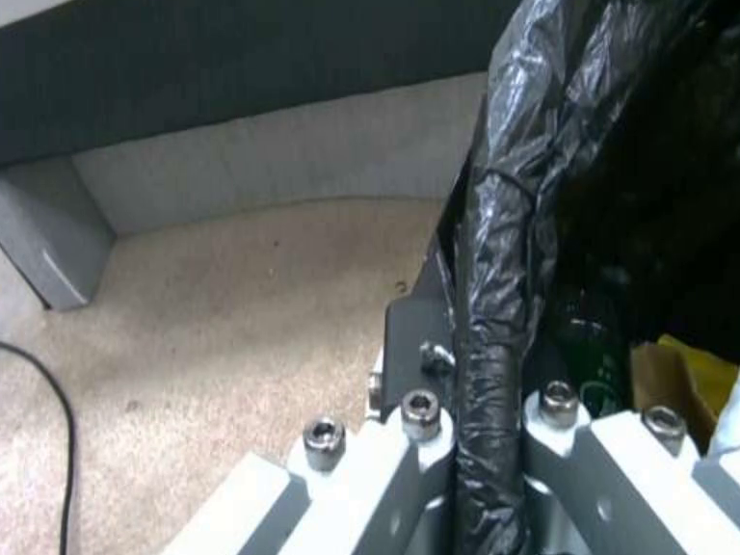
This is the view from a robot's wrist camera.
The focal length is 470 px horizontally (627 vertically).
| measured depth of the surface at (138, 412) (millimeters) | 538 |
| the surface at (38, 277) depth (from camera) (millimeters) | 611 |
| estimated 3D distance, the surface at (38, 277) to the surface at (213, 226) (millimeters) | 219 |
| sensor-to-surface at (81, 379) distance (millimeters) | 583 |
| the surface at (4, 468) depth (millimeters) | 530 |
